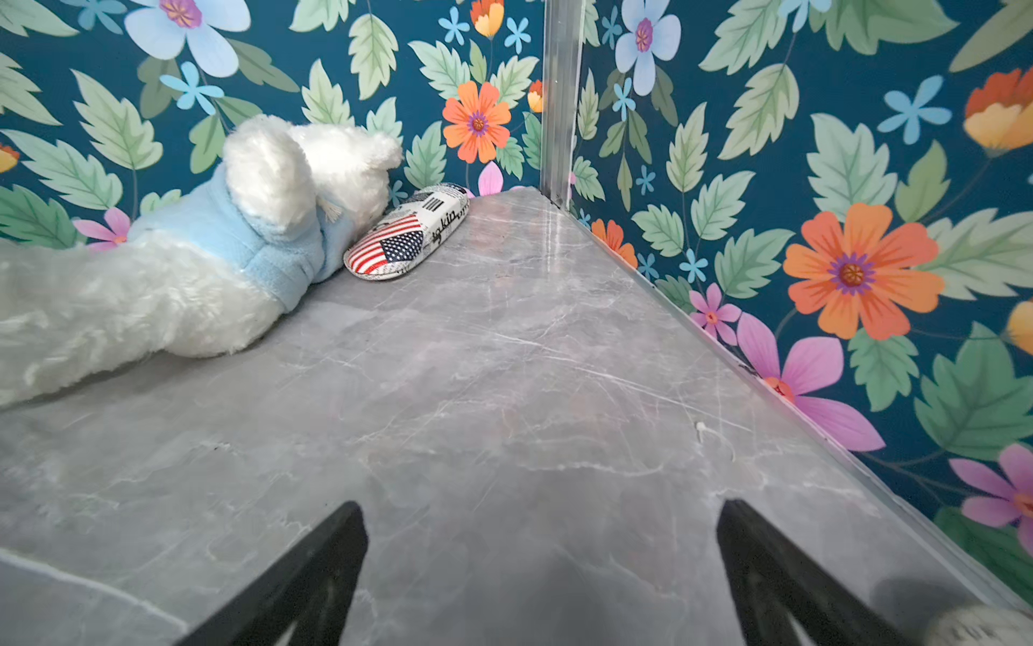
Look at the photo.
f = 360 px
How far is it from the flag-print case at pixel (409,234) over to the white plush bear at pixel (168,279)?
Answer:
6.7 inches
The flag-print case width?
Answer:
2.3 inches
